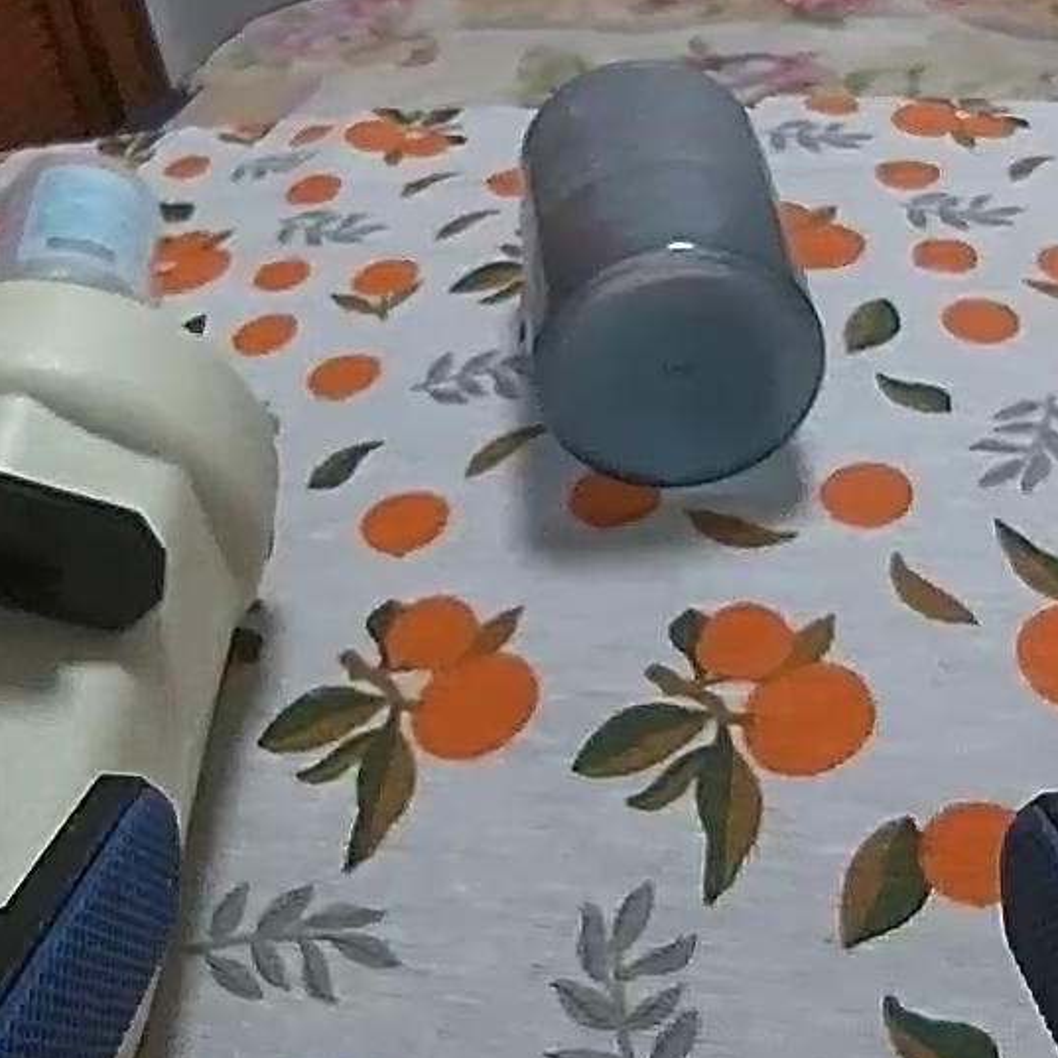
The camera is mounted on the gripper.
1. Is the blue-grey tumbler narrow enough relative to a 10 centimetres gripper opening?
yep
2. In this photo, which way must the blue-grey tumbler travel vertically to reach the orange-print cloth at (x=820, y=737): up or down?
down
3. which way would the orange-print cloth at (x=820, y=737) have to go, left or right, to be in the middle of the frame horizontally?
left
